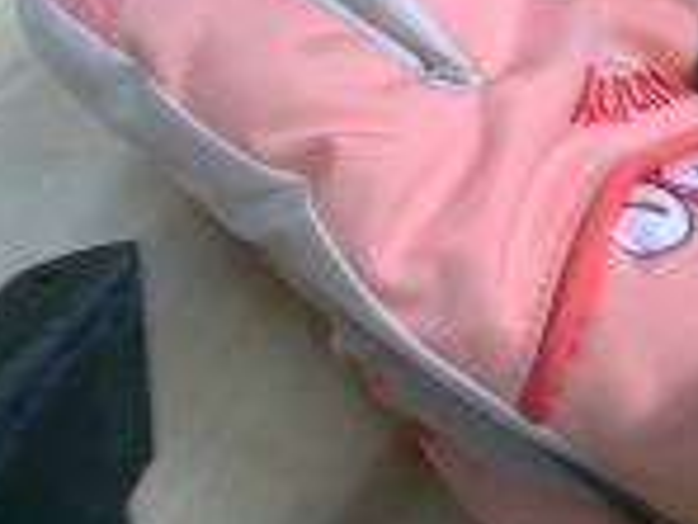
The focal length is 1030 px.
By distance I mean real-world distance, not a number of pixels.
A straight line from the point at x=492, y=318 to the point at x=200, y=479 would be 2.8 inches long.
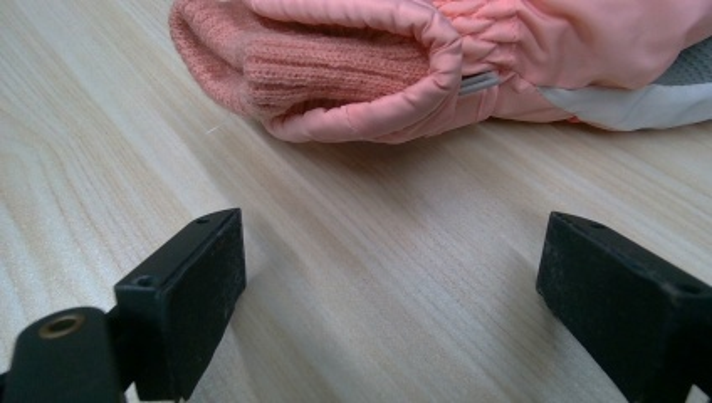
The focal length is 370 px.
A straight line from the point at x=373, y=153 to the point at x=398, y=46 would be 1.8 inches long.
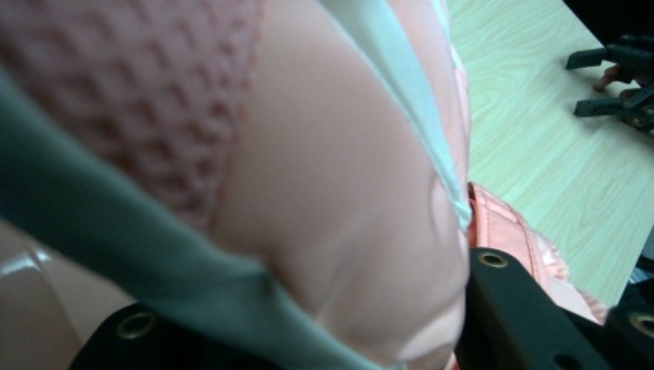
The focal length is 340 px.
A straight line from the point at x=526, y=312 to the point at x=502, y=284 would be 0.3 inches long.
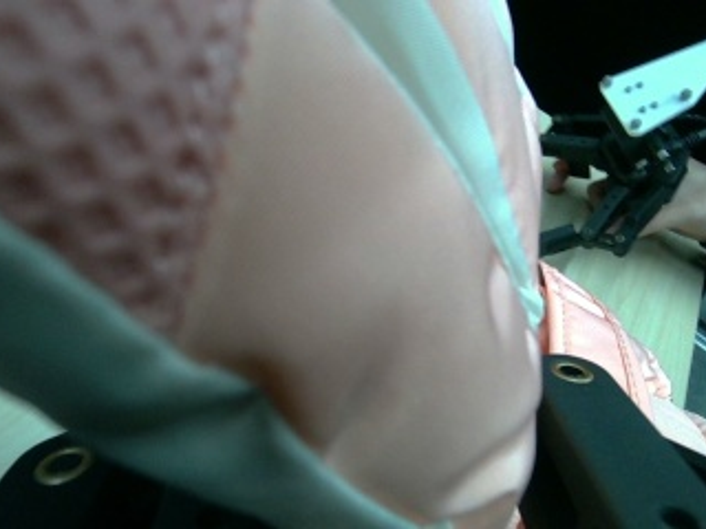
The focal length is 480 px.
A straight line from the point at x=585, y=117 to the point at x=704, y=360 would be 54.4 inches long.
